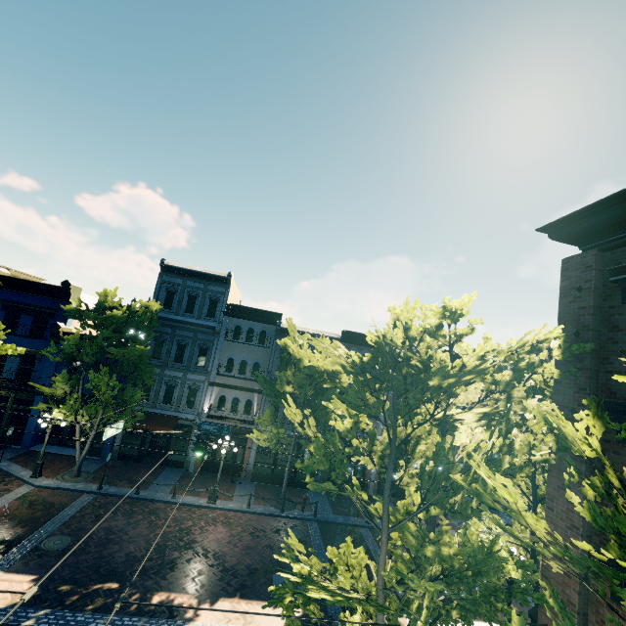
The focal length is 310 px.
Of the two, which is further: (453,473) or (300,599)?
(300,599)

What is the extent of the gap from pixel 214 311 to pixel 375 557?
18.3m

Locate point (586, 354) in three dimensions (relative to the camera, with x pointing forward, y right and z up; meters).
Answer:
(7.38, 6.44, -0.98)

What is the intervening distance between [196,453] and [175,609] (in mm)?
5000

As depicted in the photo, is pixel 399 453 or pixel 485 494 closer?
pixel 485 494

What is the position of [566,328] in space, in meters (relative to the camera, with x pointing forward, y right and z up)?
(8.00, 6.49, -0.39)

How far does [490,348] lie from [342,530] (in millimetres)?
16112

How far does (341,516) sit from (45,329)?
920 inches

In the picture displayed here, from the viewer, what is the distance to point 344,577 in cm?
792

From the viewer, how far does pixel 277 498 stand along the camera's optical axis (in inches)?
797

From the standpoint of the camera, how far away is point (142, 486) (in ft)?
61.2

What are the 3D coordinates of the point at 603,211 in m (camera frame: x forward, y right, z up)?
(7.39, 6.87, 2.39)

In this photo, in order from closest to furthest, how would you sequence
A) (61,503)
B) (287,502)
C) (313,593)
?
(313,593) → (61,503) → (287,502)

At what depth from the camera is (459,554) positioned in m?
6.49

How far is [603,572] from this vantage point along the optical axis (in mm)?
2273

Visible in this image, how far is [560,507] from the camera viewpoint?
23.8ft

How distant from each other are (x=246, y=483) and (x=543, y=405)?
20.0 metres

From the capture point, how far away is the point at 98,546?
13211mm

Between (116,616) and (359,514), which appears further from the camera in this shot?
(359,514)

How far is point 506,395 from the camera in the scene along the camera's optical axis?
8.09 meters

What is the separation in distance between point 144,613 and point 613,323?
1625 cm

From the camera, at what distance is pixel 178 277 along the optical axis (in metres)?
23.7

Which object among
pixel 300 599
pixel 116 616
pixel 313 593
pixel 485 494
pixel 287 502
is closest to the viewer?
pixel 485 494
